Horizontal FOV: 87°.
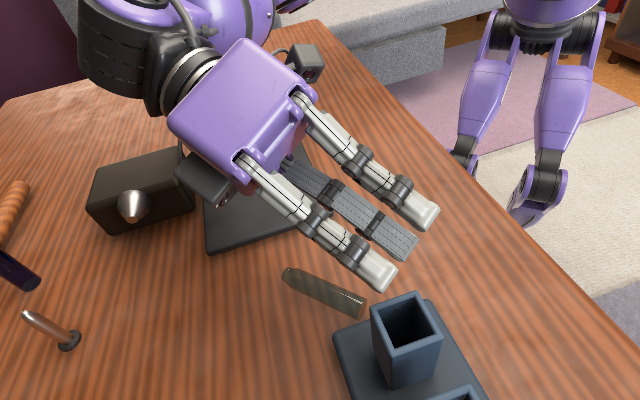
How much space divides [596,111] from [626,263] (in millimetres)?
931

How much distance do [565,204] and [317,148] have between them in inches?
50.91

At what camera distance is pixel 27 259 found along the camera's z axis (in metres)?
0.452

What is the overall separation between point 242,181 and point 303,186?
64 millimetres

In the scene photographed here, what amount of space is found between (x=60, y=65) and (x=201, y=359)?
3.245 metres

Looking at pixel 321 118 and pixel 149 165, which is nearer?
pixel 321 118

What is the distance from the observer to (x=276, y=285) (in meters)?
0.368

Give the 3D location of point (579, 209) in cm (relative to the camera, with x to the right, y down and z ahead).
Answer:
(101.6, 3.7, 133.3)

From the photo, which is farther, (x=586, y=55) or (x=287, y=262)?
(x=586, y=55)

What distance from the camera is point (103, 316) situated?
1.223 ft

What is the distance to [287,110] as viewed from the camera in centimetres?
21.6

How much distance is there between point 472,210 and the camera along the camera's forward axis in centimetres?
39.9

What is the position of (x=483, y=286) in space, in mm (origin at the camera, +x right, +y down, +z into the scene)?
(160, 84, 333)

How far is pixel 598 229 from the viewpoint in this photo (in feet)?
4.134

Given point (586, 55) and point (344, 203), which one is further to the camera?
point (586, 55)

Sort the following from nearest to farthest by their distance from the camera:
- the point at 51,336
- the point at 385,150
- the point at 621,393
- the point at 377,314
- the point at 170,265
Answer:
1. the point at 377,314
2. the point at 621,393
3. the point at 51,336
4. the point at 170,265
5. the point at 385,150

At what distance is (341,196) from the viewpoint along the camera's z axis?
0.811ft

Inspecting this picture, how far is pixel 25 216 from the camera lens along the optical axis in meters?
0.516

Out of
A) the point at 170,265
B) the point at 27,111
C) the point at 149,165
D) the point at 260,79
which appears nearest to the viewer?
the point at 260,79

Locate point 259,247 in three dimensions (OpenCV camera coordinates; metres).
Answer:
(-0.072, 0.057, 0.408)

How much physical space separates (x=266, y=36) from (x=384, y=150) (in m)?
0.223

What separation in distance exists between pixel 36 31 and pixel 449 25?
3.137 metres

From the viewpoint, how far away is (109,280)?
407 millimetres
